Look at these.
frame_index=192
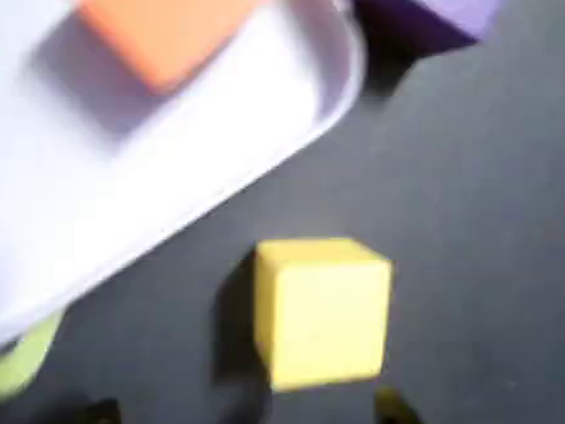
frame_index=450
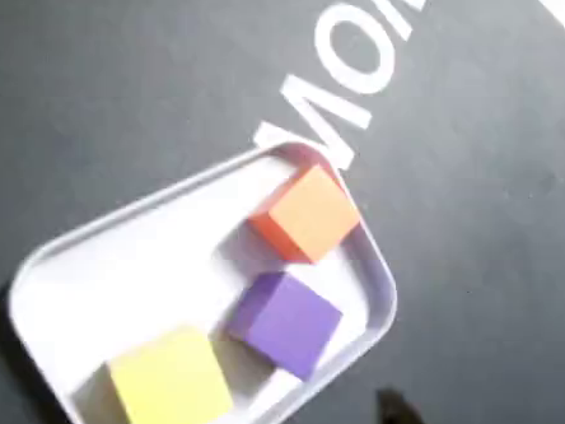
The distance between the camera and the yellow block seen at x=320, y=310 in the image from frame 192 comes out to nine centimetres.
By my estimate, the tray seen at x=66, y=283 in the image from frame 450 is thirteen centimetres from the camera.
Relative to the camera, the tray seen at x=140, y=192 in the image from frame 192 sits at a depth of ten centimetres.
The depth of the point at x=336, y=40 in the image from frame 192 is nine centimetres.
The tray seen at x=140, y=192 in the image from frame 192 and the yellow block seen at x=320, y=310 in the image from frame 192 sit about five centimetres from each other.
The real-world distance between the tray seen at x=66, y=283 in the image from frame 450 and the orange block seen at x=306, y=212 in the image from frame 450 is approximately seven centimetres.
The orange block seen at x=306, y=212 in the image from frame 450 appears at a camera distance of fourteen centimetres.
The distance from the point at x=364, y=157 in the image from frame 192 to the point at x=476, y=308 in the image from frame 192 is six centimetres.
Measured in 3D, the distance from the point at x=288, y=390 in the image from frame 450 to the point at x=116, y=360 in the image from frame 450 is six centimetres.
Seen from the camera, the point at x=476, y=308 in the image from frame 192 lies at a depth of twelve centimetres.
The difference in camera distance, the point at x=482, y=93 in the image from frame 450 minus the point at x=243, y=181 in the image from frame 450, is five centimetres.
